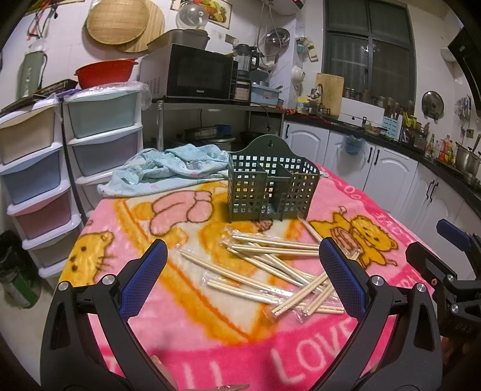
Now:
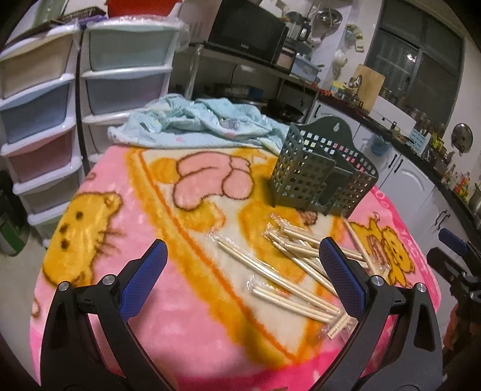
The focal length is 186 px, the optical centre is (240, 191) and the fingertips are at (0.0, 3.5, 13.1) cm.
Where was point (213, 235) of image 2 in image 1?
[178, 249]
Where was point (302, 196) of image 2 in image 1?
[252, 209]
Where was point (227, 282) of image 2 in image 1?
[188, 279]
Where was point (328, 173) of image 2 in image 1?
[265, 184]
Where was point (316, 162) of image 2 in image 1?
[252, 178]
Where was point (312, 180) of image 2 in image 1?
[253, 193]
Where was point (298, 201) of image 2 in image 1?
[250, 213]
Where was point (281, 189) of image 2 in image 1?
[231, 207]
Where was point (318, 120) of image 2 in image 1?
[253, 141]
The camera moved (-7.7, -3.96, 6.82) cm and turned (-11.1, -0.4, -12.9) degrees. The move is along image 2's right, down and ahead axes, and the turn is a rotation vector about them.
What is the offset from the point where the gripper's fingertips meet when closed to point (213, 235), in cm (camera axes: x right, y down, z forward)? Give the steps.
Match in image 1: (178, 249)
Lens distortion: too large to triangulate
Estimated depth: about 22.4 cm
Right of the camera = (x - centre x) * depth / focal length = (213 - 240) * 22.4 / 186 = -3.3 cm
Down from the camera = (y - centre y) * depth / focal length = (235 - 191) * 22.4 / 186 = 5.3 cm
From the fingertips = (right, down, depth) - fingertips = (-3.3, 5.3, 22.4) - (0.0, 3.5, 13.1) = (-3.3, 1.8, 9.3) cm
Would closing now pinch that exact spot? no
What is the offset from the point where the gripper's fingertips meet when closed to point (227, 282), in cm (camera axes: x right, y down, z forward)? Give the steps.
Match in image 1: (188, 279)
Lens distortion: significant, but it mostly cancels in the depth
With the camera's turn undone = (188, 279) rotated by (11.1, 0.4, 12.9) degrees = (179, 226)
Disparity in y = 226 - 282 = -56 px
Pixels from centre = 226 - 191 = 35 px
Depth = (focal length * move down - pixels from centre * move ahead) / disparity = (186 * (-3.96) - 35 * 6.82) / (-56) = (-736.56 - 238.7) / (-56) = -975.26 / (-56) = 17.4 cm
Right of the camera: about -1.3 cm
Down from the camera: about 9.3 cm
From the fingertips = (right, down, depth) - fingertips = (-1.3, 9.3, 17.4) - (0.0, 3.5, 13.1) = (-1.3, 5.8, 4.3) cm
Would closing now pinch that exact spot? no
